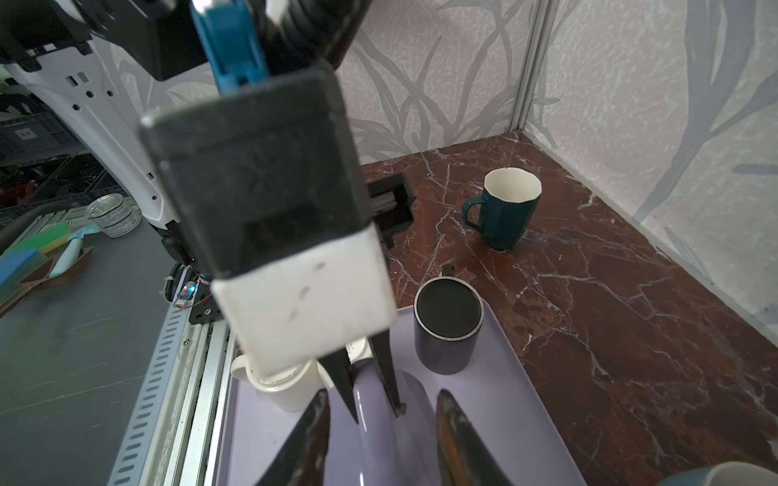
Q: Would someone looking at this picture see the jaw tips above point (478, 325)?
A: no
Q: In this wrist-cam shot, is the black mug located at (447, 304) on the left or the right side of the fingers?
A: right
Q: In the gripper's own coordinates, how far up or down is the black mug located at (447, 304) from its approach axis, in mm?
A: down: 113 mm
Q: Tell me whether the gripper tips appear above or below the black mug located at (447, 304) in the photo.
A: below
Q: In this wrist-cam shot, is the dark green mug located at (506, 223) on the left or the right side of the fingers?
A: right
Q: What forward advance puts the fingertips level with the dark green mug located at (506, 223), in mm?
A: 341 mm
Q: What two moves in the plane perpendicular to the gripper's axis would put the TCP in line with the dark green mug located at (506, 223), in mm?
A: right: 198 mm / down: 77 mm
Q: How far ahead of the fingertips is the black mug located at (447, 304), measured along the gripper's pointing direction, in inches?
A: 7.7 in
